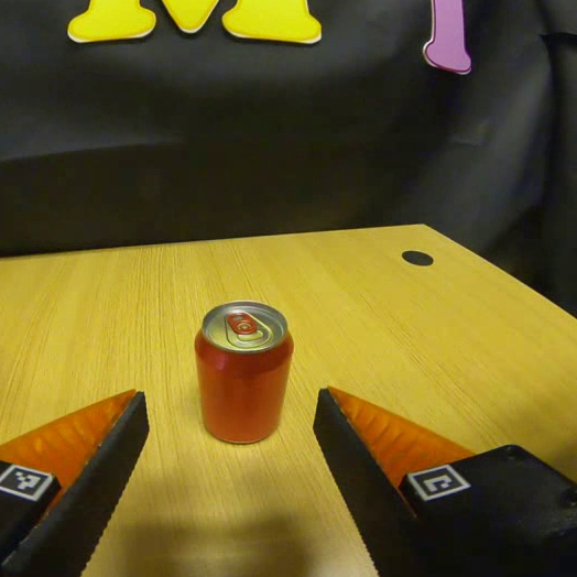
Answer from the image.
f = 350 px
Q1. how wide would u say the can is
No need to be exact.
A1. 55mm.

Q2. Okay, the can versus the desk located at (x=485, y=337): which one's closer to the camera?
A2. The can.

